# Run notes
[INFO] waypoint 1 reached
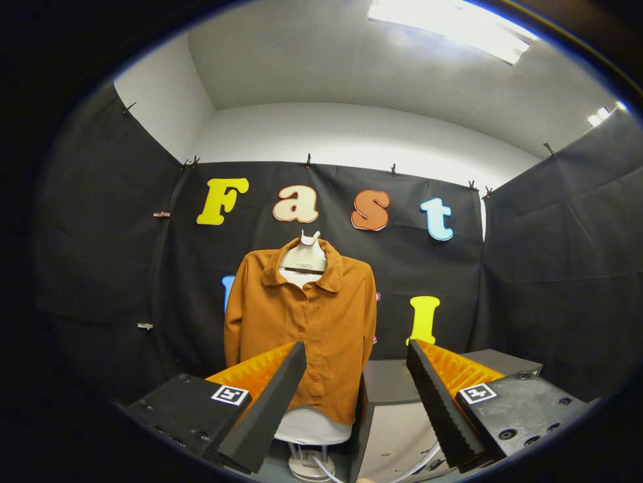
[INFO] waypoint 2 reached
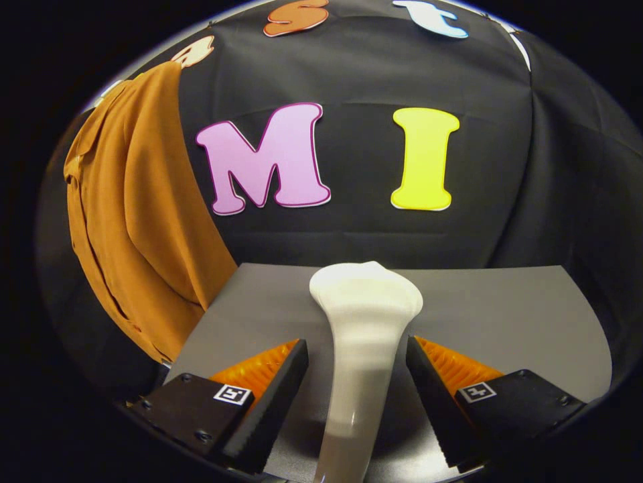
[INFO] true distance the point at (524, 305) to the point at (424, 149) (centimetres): 46.2
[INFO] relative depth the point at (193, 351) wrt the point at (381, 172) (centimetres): -32.7
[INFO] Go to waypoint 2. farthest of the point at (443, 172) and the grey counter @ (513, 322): point at (443, 172)
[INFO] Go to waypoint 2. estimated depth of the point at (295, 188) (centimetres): 59.1
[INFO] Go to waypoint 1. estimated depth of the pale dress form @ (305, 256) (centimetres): 65.6
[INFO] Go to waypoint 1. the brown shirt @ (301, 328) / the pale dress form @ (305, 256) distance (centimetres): 24.0
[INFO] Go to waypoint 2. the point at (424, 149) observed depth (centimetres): 45.7
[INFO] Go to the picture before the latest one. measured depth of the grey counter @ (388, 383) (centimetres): 43.4
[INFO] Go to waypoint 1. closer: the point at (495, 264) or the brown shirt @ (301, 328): brown shirt @ (301, 328)
